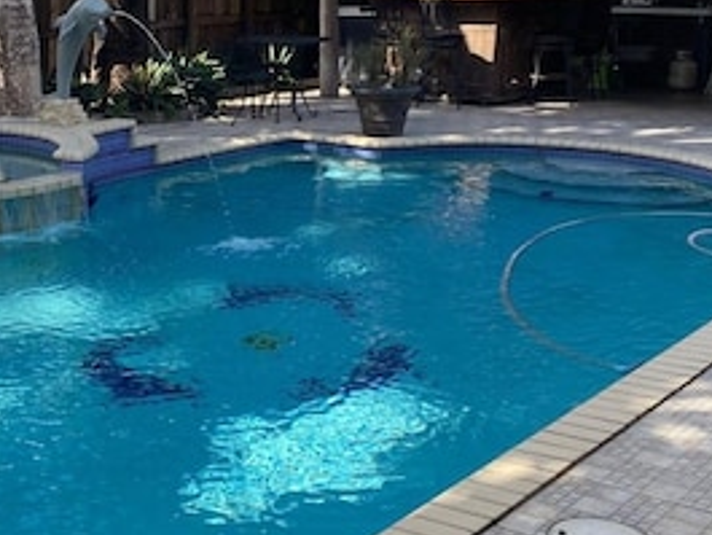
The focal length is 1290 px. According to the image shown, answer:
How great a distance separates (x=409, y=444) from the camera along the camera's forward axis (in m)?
5.62

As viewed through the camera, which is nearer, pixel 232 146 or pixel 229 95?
pixel 232 146

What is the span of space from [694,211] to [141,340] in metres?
5.02

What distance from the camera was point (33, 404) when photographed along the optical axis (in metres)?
5.81

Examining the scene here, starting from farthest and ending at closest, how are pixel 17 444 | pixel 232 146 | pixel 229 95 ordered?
pixel 229 95
pixel 232 146
pixel 17 444

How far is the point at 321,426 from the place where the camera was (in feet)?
19.0

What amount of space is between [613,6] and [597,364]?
1111 cm

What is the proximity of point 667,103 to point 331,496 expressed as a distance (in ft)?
37.2

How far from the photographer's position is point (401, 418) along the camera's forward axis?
5.92 meters

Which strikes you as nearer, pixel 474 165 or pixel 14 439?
pixel 14 439

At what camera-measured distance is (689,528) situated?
425cm

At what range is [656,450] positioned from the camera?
16.1 feet

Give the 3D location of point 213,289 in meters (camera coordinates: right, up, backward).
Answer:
(-0.87, -0.13, -7.86)

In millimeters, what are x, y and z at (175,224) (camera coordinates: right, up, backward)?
(-1332, 317, -9489)

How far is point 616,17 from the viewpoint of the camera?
17.1m

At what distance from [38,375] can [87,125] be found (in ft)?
16.7

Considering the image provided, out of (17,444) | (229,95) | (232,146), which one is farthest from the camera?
(229,95)

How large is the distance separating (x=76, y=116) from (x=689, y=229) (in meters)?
5.15

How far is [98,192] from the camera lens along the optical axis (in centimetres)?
1018

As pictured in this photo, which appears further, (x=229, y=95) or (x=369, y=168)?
(x=229, y=95)

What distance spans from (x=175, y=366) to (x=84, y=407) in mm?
718

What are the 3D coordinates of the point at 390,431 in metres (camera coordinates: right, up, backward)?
(0.14, -0.71, -5.76)

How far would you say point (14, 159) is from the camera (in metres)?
10.1
